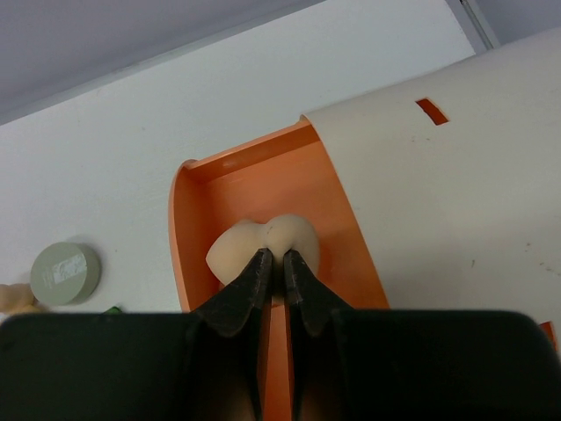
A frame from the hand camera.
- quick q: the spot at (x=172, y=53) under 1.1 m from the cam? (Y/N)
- Y.
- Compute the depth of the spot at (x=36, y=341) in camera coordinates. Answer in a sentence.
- The spot at (x=36, y=341) appears at a camera distance of 32 mm.
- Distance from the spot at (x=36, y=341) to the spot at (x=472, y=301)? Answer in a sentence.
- The spot at (x=36, y=341) lies at a distance from the spot at (x=472, y=301) of about 148 mm.
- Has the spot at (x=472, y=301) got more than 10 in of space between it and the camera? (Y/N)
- N.
